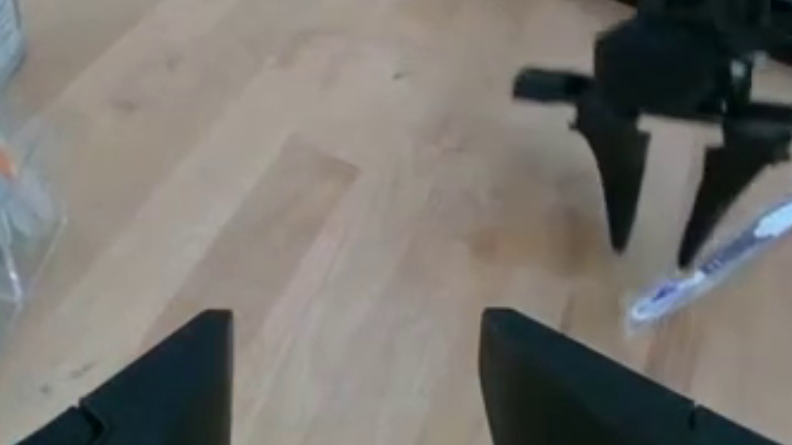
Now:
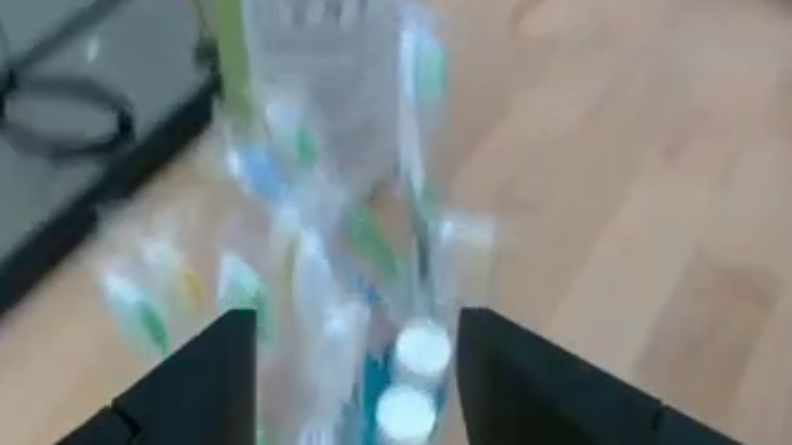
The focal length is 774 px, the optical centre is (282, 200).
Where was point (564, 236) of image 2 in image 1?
[172, 127]
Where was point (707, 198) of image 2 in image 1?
[311, 94]
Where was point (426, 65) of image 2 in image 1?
out of view
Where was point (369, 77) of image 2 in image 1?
out of view
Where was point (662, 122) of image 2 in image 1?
[284, 31]
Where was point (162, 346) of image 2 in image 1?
out of view
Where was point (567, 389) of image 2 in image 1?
on the gripper
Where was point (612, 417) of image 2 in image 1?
on the gripper
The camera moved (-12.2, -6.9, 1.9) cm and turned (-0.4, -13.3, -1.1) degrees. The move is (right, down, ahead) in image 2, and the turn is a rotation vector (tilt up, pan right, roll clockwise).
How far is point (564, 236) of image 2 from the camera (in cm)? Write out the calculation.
In image 1: (172, 127)
Lens distortion: small
Without the rotation = (172, 127) rotated by (0.4, 13.3, 1.1) degrees = (354, 122)
Disparity in x = 354 - 564 = -210 px
Pixels from centre = 354 - 282 = 72 px
Depth = (focal length · move right - pixels from centre · move ahead) / disparity = (774 · (-12.2) - 72 · 1.9) / (-210) = (-9442.8 - 136.8) / (-210) = -9579.6 / (-210) = 45.6 cm
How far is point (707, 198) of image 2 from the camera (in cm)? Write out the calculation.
In image 1: (311, 94)
Lens distortion: small
Without the rotation = (311, 94) rotated by (0.4, 13.3, 1.1) degrees = (498, 87)
Disparity in x = 498 - 707 = -209 px
Pixels from centre = 498 - 282 = 216 px
Depth = (focal length · move right - pixels from centre · move ahead) / disparity = (774 · (-12.2) - 216 · 1.9) / (-209) = (-9442.8 - 410.4) / (-209) = -9853.2 / (-209) = 47.1 cm
